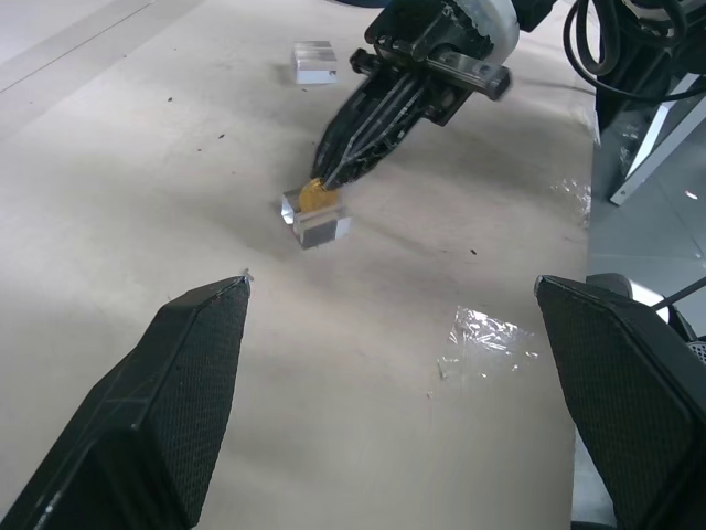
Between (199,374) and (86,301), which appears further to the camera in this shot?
(86,301)

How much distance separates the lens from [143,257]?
0.738ft

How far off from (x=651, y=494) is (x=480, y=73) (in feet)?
0.572

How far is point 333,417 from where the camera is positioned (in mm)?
192

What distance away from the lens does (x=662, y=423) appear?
0.061 metres

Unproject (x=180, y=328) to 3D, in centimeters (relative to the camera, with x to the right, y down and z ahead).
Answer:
(-2.8, 1.0, 7.1)

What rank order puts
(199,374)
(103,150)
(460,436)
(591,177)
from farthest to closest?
(591,177) > (103,150) > (460,436) > (199,374)

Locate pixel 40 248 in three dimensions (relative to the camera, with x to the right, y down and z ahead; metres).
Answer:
(-0.157, -0.008, 0.219)

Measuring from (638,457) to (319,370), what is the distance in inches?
5.99

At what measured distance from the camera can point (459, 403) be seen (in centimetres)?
20.5

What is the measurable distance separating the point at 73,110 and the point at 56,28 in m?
0.108

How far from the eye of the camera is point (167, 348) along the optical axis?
0.218 feet

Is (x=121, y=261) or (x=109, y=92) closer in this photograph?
(x=121, y=261)

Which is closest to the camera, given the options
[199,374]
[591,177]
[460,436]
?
[199,374]

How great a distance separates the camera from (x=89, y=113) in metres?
0.284

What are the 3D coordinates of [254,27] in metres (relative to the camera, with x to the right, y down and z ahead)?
(-0.085, -0.204, 0.374)

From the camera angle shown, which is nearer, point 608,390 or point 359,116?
point 608,390

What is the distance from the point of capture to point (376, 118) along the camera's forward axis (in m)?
0.217

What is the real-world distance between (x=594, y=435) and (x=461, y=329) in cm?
15.3

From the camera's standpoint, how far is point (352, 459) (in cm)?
18.2

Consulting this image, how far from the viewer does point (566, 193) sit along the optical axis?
307 millimetres

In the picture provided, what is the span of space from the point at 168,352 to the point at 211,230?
0.186 m

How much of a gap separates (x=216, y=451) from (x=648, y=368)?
7.1 cm
